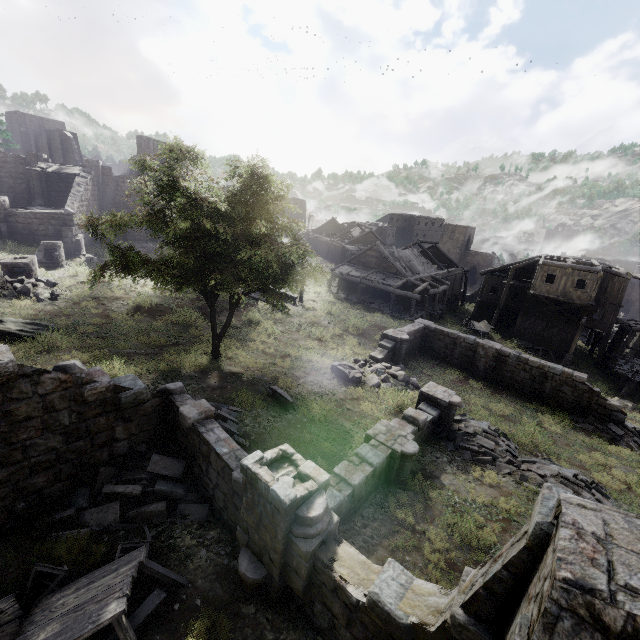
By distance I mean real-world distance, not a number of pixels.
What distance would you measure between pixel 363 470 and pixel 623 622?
7493 mm

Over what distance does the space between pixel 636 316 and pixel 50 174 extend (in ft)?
281

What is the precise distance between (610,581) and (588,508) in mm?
968

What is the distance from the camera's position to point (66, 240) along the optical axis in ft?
91.0

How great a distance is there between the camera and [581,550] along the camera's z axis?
2.80 metres

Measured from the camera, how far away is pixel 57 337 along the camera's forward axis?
14734mm

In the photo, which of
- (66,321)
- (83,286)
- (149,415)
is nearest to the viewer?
(149,415)

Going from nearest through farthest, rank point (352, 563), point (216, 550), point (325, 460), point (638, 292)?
1. point (352, 563)
2. point (216, 550)
3. point (325, 460)
4. point (638, 292)

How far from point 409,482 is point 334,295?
27.2 meters

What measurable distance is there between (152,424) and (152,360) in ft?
21.8

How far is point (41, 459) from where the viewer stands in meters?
7.12

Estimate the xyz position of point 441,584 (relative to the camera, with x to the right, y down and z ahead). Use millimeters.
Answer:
(2773, 6038, 7305)

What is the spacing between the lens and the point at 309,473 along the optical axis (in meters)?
6.71

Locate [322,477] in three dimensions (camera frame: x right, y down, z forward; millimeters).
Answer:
(52, 3278, 6660)

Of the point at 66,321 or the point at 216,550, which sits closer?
the point at 216,550

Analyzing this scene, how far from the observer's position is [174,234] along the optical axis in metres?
11.5

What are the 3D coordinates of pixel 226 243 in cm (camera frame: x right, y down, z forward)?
(-378, -309, 1295)

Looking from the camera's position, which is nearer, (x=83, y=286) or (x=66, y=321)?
(x=66, y=321)

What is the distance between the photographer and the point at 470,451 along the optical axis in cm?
1349

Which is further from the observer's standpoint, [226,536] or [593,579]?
[226,536]

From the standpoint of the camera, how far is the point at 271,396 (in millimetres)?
14125

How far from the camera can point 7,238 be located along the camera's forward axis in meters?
26.7

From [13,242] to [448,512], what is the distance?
118ft
